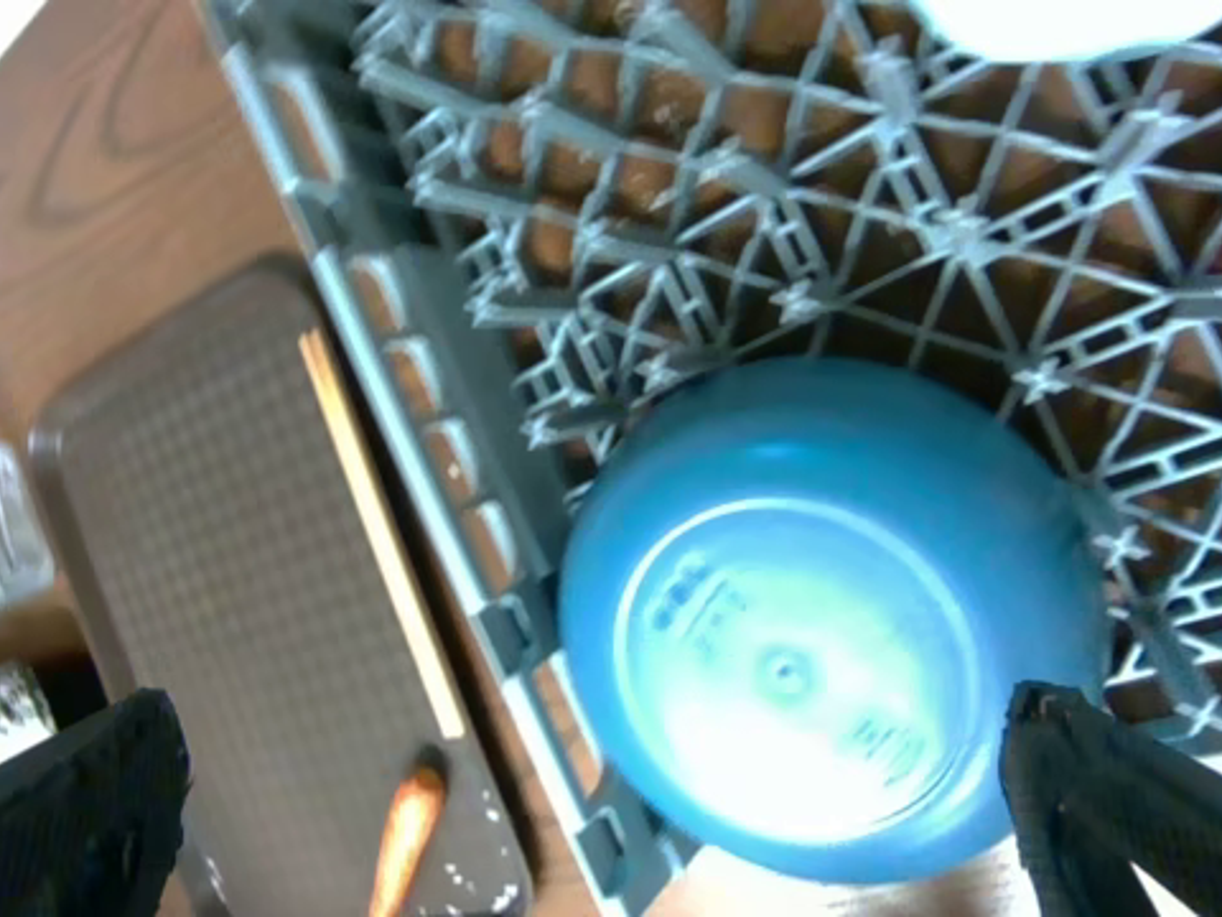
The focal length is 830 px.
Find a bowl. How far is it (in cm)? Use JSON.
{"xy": [828, 571], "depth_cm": 26.0}
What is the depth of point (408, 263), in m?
0.376
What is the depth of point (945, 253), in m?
0.313
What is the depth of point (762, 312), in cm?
35.0
